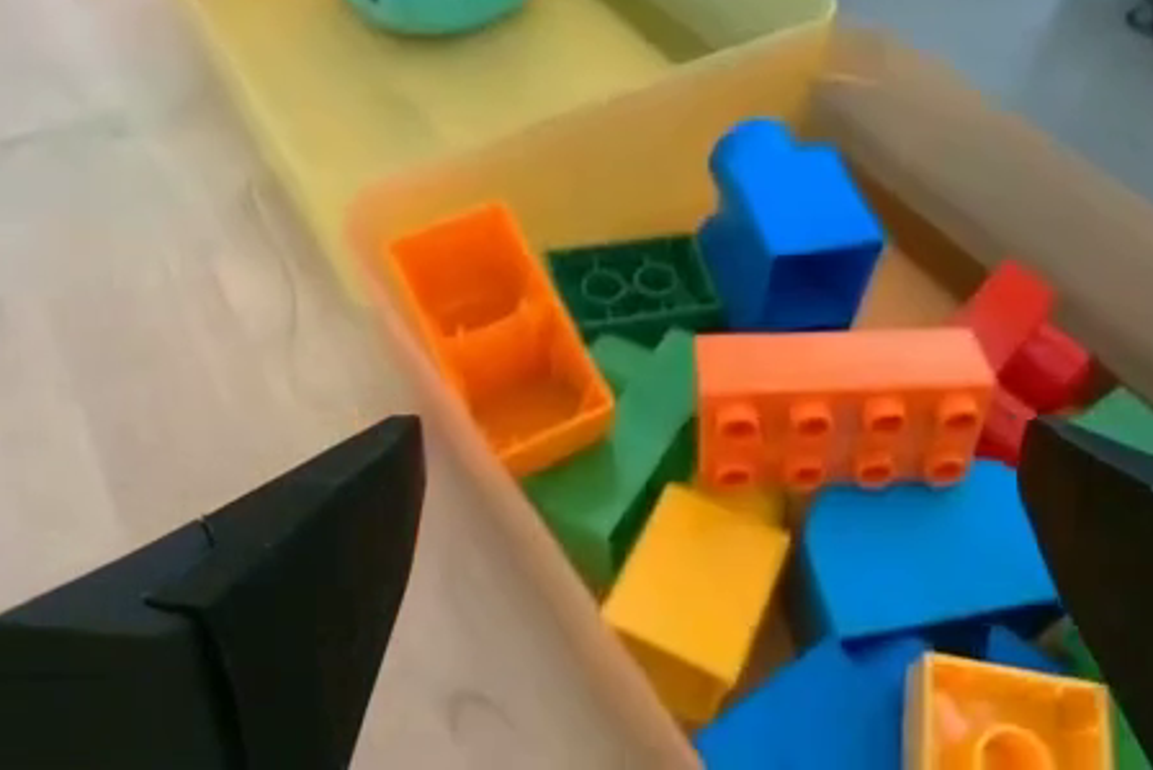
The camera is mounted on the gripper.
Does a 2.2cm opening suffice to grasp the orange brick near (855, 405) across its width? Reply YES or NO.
NO
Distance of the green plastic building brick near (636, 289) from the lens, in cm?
25.0cm
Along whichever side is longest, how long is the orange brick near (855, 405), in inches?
2.4in
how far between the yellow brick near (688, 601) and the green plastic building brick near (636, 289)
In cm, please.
9.8cm
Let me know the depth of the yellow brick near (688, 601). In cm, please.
18.2cm
